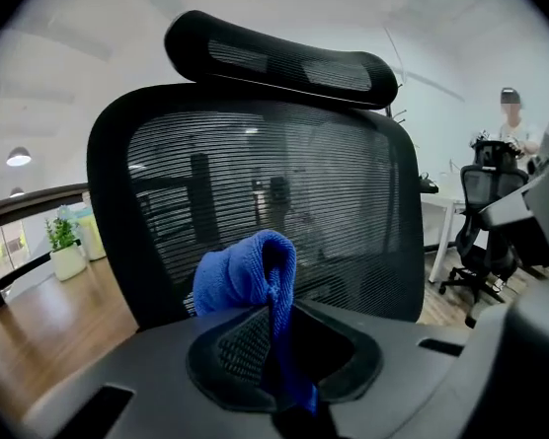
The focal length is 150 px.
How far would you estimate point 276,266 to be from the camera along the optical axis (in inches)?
3.86

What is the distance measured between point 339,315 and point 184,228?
0.146 meters

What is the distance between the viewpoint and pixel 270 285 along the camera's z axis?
0.302 feet

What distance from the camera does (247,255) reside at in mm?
88

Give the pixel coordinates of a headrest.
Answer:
(280, 59)

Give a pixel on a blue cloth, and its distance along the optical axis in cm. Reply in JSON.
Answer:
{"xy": [252, 276], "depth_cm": 8.6}

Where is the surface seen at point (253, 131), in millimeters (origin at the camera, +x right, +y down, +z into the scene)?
(-25, -102, 160)

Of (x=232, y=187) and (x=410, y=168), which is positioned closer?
(x=232, y=187)

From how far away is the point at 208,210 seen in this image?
141mm

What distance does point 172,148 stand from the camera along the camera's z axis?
0.129 metres

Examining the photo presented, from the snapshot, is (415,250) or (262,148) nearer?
(262,148)

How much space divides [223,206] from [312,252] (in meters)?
0.116

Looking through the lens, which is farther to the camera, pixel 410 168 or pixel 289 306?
pixel 410 168

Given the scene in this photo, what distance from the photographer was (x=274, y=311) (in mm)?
86

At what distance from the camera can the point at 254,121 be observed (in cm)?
16.0

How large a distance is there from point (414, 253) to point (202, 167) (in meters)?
0.391

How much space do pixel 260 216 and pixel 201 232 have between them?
6.2 cm

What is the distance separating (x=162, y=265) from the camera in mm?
124

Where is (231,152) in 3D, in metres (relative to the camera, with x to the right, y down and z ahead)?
(-0.046, -0.072, 0.151)
